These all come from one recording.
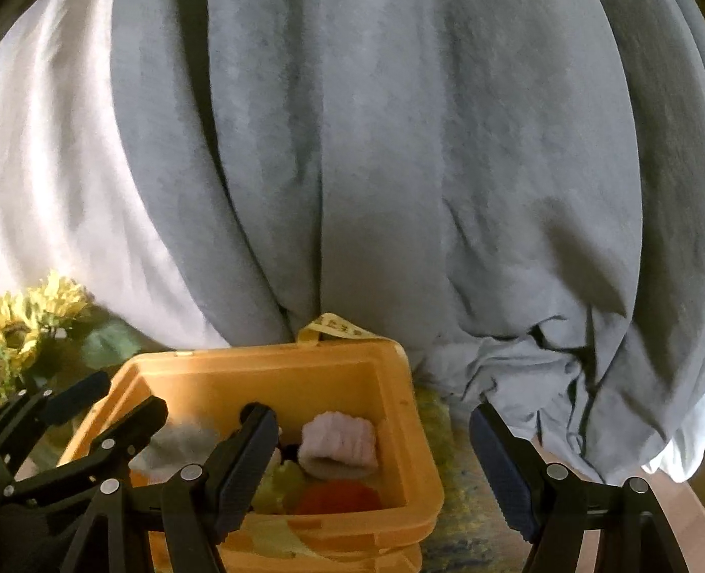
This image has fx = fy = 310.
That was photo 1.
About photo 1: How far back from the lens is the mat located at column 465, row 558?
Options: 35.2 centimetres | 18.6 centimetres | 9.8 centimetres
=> 18.6 centimetres
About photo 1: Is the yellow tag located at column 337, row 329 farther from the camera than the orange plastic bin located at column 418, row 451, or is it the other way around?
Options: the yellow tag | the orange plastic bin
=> the yellow tag
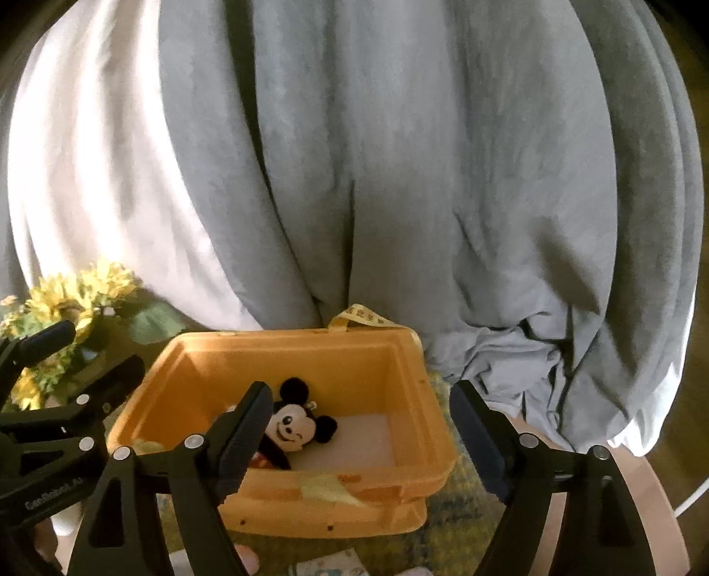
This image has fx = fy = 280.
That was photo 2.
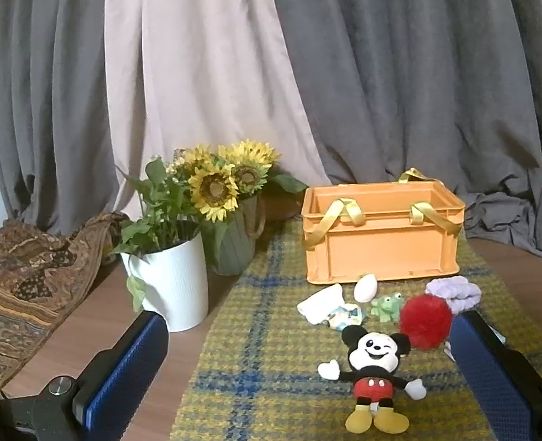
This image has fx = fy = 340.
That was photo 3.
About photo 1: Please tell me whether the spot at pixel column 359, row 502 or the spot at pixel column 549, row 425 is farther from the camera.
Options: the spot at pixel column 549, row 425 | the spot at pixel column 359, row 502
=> the spot at pixel column 549, row 425
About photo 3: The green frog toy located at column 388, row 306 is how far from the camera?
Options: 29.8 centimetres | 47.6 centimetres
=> 47.6 centimetres
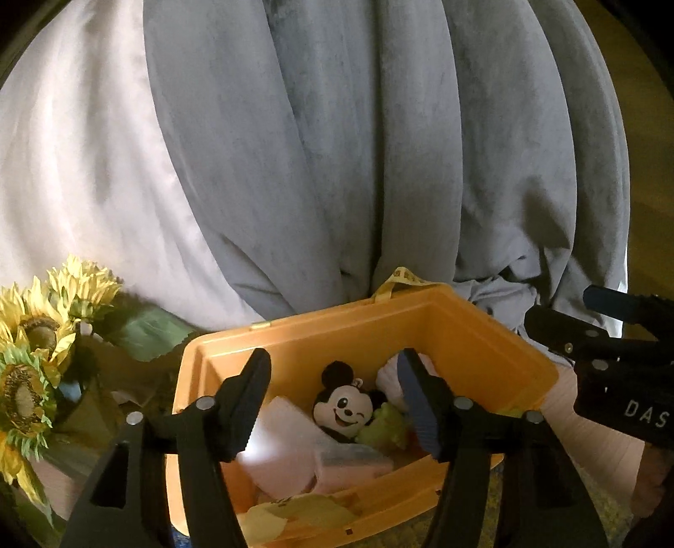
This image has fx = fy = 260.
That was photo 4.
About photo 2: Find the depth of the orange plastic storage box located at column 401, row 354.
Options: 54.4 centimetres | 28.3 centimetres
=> 28.3 centimetres
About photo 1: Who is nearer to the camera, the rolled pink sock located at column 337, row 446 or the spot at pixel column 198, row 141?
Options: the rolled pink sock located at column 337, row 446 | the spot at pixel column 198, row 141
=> the spot at pixel column 198, row 141
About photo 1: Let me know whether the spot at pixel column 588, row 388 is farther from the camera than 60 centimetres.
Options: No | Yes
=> No
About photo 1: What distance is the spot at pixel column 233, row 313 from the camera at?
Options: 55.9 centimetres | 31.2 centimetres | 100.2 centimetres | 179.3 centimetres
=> 31.2 centimetres
